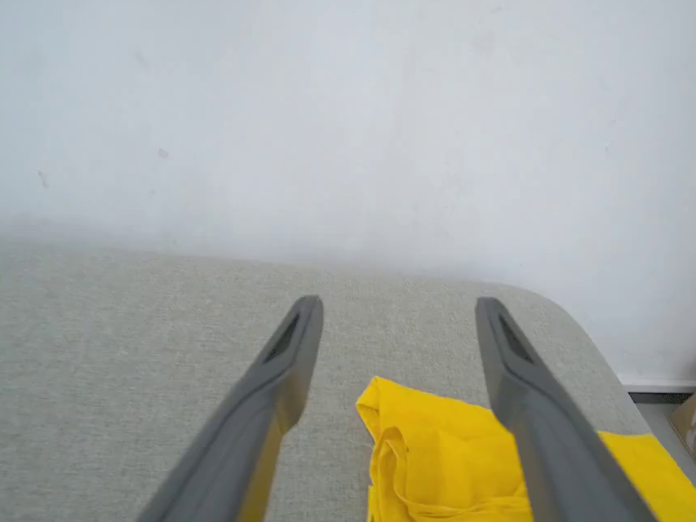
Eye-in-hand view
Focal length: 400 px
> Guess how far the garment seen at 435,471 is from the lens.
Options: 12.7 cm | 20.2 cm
20.2 cm
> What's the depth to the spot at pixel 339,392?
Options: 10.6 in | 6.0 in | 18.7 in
10.6 in
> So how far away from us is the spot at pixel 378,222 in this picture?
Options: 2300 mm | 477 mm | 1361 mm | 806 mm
477 mm
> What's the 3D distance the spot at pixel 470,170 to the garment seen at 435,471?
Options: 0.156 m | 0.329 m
0.329 m
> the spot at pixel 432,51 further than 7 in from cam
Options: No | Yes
Yes
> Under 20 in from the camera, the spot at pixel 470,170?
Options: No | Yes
Yes
